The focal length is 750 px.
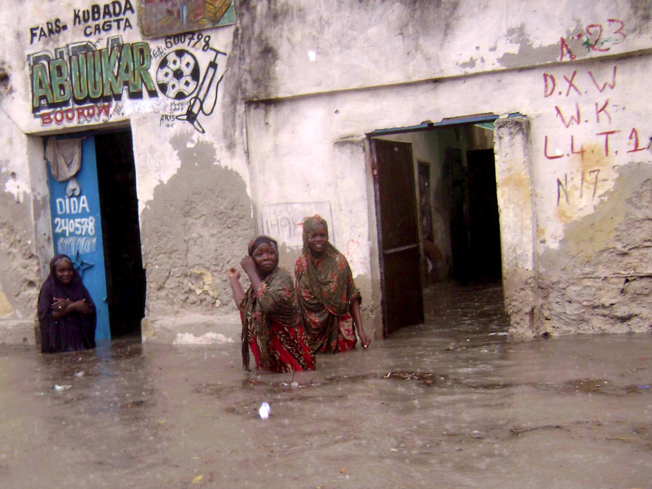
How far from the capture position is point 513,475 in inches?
123

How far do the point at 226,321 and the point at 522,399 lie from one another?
372 centimetres

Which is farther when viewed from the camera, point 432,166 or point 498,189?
point 432,166

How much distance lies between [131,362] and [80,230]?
7.34 feet

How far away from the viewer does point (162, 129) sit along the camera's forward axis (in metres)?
7.54

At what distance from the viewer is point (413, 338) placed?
706 cm

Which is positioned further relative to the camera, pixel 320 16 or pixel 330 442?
pixel 320 16

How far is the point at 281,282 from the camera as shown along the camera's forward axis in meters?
5.43

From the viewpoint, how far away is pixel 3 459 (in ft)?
12.8

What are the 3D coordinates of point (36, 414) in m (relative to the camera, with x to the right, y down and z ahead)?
(-1.88, 1.11, 4.88)

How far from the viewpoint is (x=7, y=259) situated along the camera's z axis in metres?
8.28

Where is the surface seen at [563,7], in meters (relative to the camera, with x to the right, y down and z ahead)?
(1.94, -1.93, 6.06)

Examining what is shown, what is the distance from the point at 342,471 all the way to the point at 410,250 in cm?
462

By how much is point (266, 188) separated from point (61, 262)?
7.48ft

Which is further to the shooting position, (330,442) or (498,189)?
(498,189)

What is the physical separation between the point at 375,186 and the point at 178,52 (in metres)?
2.40

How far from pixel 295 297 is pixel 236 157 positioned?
7.39ft

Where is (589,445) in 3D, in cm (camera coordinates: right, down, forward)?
(121, 92, 340)

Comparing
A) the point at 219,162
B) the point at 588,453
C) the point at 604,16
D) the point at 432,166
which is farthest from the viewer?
the point at 432,166

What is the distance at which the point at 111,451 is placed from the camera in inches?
154

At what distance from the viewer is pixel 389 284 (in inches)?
284

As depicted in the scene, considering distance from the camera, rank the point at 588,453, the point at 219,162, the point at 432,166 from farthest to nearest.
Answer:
the point at 432,166 > the point at 219,162 > the point at 588,453

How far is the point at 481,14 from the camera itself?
6.33 meters
